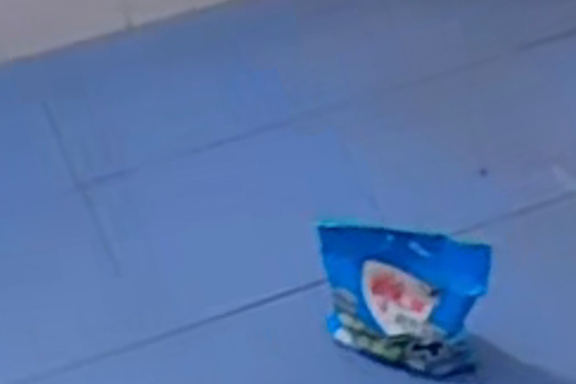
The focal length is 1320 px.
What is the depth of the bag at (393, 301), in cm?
151.6
